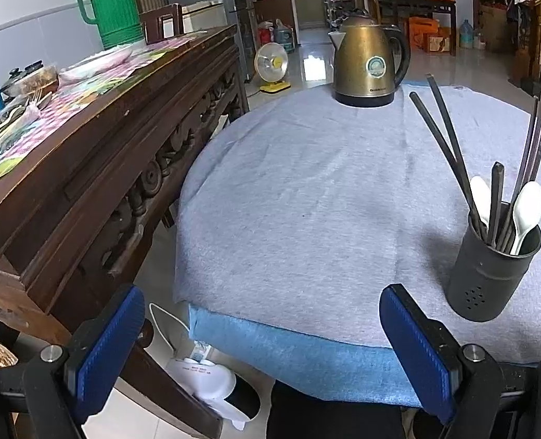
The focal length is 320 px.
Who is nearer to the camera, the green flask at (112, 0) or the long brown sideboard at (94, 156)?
long brown sideboard
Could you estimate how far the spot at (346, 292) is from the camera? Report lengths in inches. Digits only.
13.3
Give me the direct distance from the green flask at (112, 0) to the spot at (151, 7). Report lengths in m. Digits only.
2.034
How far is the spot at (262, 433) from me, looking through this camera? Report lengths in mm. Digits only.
726
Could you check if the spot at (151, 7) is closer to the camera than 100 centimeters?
no
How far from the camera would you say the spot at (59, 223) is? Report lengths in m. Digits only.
0.274
